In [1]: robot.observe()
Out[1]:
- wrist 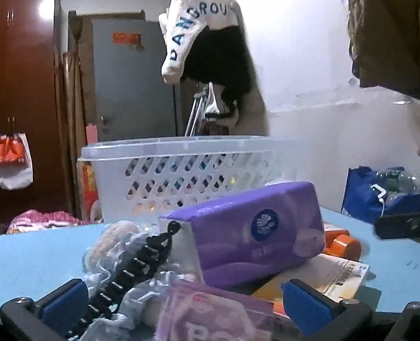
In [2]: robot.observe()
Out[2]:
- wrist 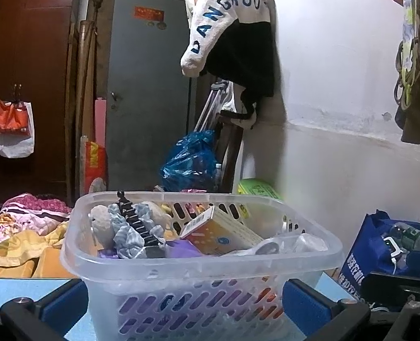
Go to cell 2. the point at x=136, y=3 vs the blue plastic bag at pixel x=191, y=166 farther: point at x=136, y=3
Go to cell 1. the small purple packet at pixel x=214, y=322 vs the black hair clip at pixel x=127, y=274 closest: small purple packet
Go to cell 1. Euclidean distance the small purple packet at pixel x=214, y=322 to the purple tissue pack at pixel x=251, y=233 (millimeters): 83
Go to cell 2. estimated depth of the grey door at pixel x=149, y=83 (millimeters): 2687
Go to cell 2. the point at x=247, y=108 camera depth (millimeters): 1538
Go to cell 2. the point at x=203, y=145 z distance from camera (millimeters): 1905
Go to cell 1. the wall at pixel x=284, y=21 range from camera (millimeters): 1263
